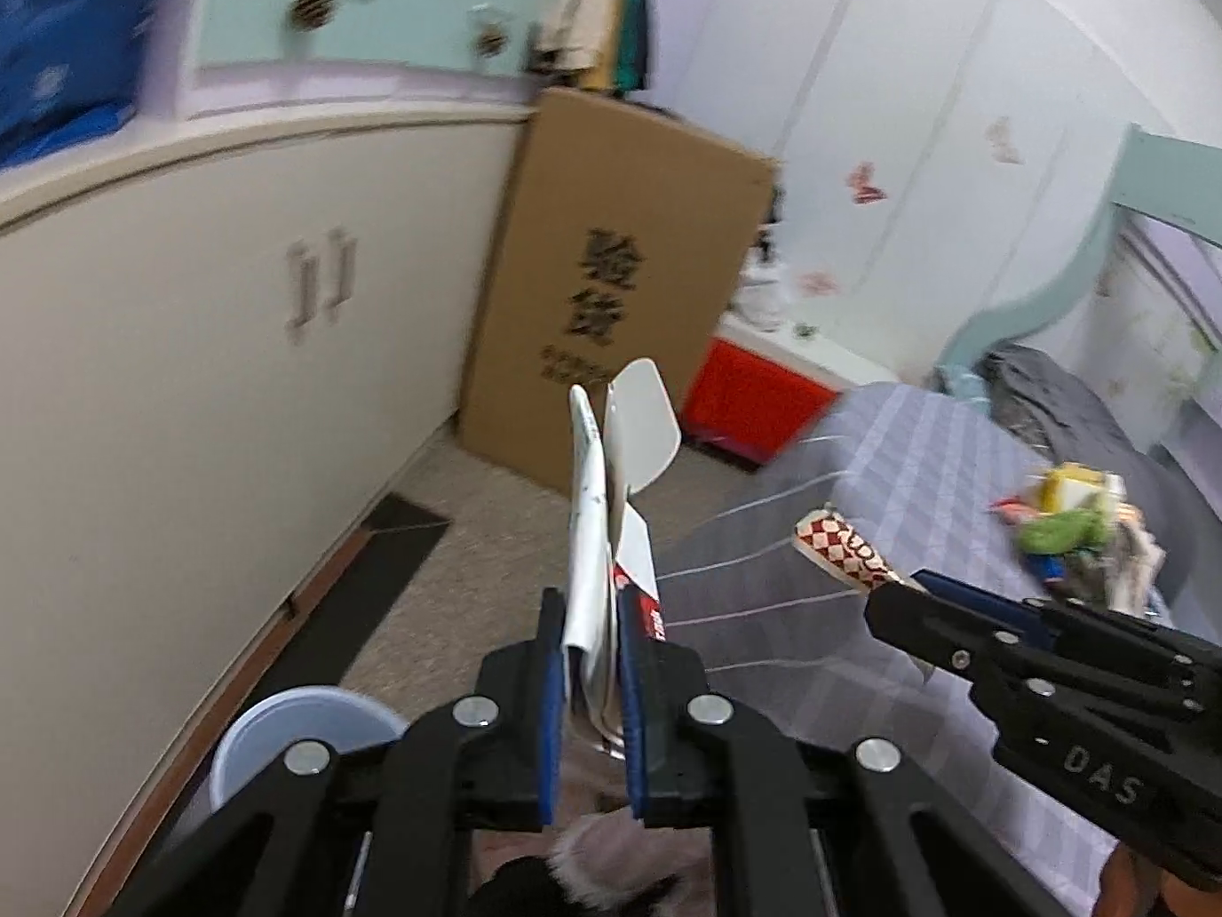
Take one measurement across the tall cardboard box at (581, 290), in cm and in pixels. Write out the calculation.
True size ≈ 44.0 cm
Edges: (495, 255), (708, 342)
Size in the image = √((708 - 495)² + (342 - 255)²) = 230 px
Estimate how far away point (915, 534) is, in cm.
26.8
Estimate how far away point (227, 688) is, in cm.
66.8
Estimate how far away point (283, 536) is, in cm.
71.3
